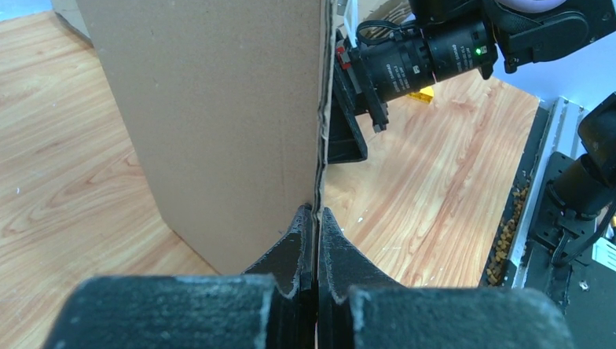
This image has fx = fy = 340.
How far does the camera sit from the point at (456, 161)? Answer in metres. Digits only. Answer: 0.465
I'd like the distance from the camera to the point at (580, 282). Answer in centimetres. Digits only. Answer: 36.2
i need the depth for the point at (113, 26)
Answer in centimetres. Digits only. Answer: 18.5
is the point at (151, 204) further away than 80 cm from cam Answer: nope
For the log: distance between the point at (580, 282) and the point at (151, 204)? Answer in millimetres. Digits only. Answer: 465
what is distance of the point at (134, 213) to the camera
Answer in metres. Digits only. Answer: 0.330
